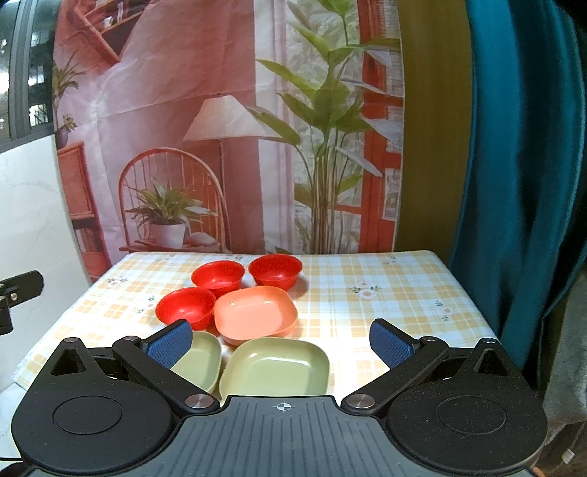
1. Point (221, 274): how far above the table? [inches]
1 in.
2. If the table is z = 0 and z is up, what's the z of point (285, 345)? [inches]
1 in.
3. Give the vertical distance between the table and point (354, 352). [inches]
0 in.
